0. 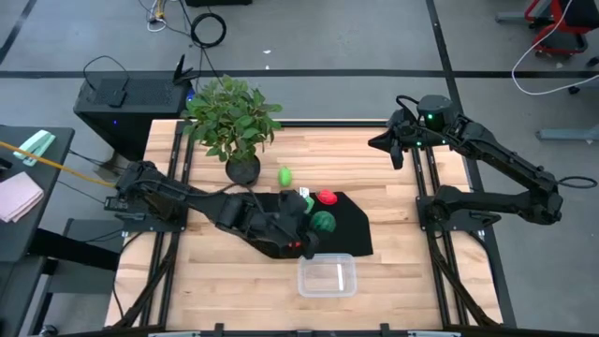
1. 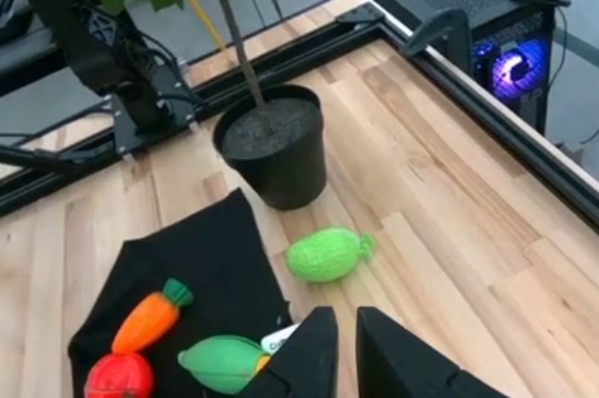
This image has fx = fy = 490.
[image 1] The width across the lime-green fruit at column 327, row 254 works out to 2 inches.
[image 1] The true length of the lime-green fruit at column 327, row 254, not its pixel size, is 3 inches.
